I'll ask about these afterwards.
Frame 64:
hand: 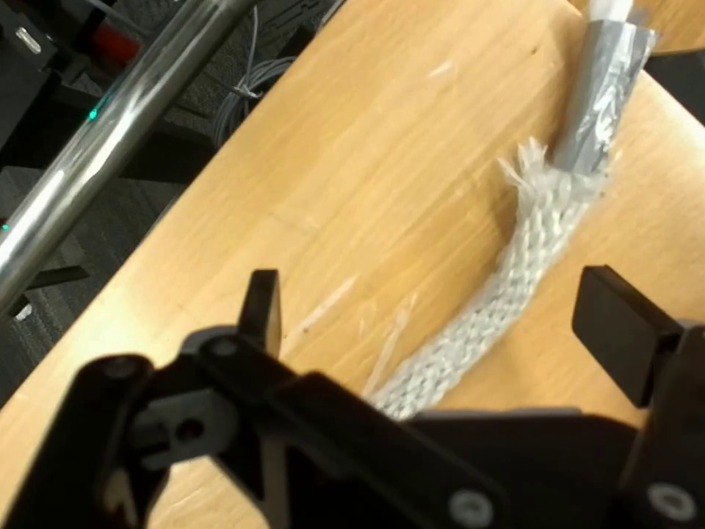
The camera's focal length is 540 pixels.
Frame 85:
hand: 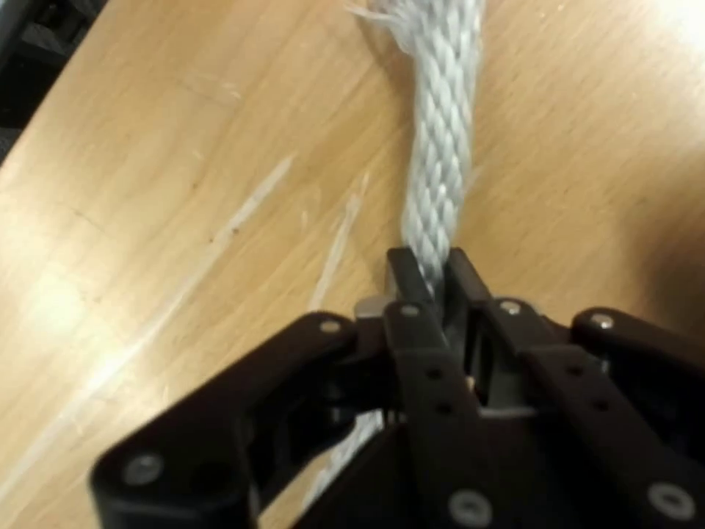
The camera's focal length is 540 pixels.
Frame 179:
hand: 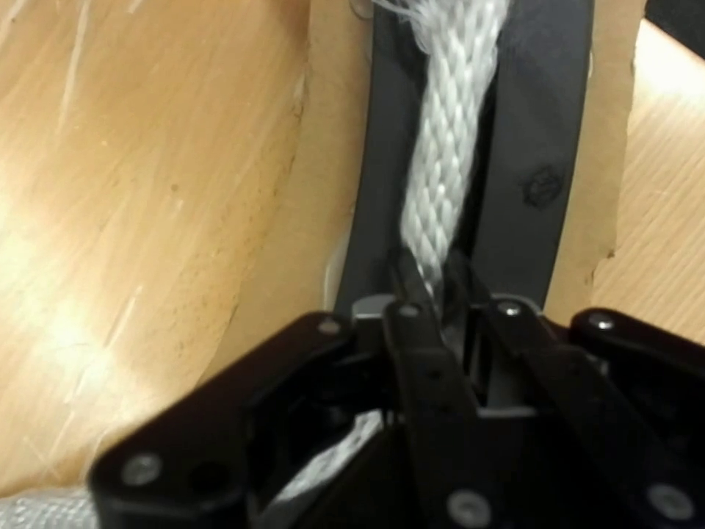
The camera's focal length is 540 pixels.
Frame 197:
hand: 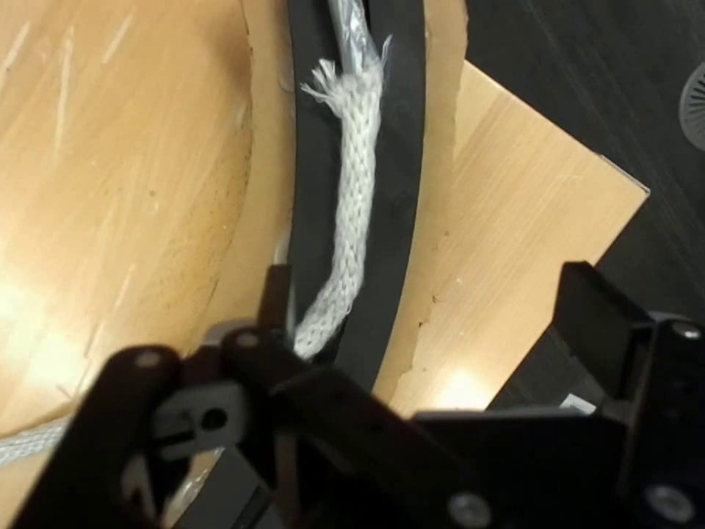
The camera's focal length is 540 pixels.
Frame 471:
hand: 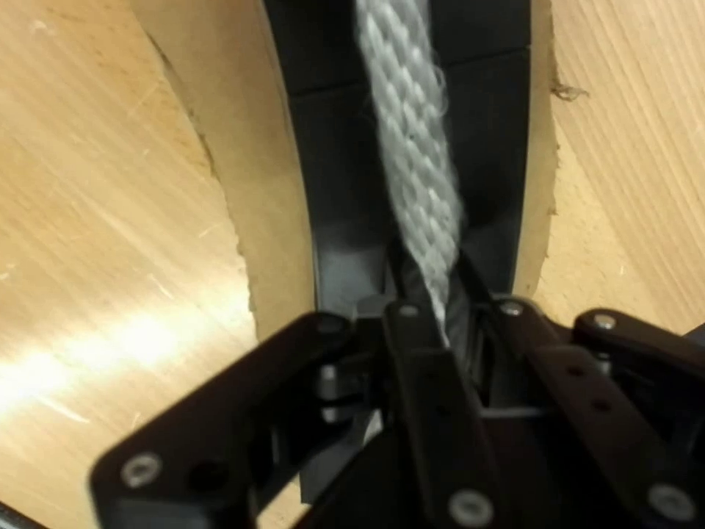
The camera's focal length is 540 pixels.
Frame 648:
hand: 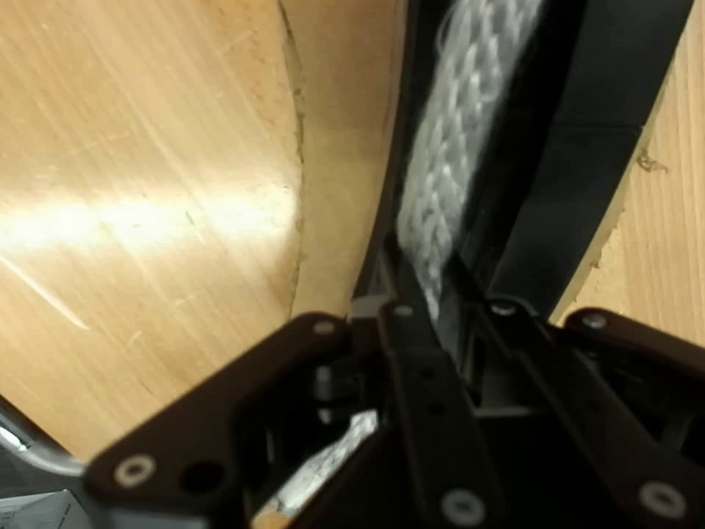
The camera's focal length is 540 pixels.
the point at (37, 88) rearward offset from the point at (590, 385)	105 millimetres
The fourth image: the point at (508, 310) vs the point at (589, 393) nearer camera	the point at (508, 310)
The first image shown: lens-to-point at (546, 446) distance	88 millimetres
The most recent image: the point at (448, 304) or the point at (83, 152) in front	the point at (448, 304)
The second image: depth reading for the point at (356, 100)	164 millimetres
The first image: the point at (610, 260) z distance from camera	198 millimetres
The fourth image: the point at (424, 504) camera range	68 millimetres
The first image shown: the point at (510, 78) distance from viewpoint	197 millimetres
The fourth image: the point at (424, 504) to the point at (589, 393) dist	1448 millimetres
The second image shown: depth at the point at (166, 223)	175 millimetres
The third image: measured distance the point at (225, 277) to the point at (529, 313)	162 millimetres
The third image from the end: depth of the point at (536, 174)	354 millimetres
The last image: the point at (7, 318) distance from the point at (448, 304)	223 millimetres
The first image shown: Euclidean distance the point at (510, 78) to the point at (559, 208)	51 millimetres
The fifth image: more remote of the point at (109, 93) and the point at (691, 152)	the point at (691, 152)
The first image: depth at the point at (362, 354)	214 millimetres
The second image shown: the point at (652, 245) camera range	163 millimetres
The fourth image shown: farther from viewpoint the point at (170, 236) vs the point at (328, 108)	the point at (170, 236)
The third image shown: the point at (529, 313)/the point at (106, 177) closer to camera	the point at (529, 313)
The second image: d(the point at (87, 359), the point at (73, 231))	44 millimetres
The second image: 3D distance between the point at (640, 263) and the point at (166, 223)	149 millimetres
